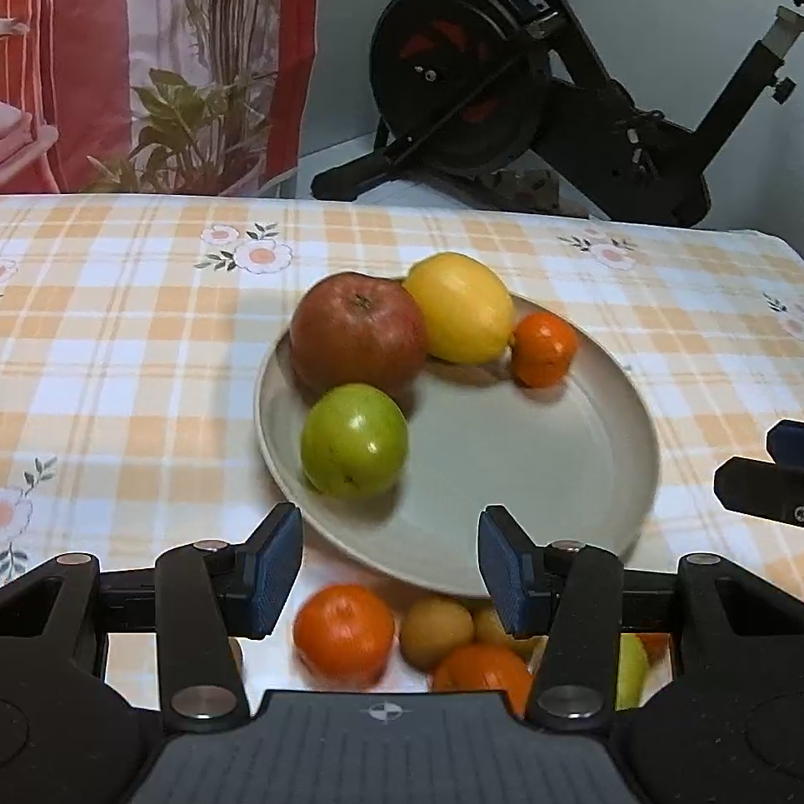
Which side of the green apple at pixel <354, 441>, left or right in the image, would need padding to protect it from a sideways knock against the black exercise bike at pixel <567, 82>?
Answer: right
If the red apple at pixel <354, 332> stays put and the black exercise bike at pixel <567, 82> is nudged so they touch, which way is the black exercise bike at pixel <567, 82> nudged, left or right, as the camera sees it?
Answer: left
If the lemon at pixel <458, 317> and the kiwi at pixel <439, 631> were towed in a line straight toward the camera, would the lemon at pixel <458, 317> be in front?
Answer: no
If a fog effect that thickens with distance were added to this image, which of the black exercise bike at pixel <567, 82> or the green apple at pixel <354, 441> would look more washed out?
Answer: the black exercise bike
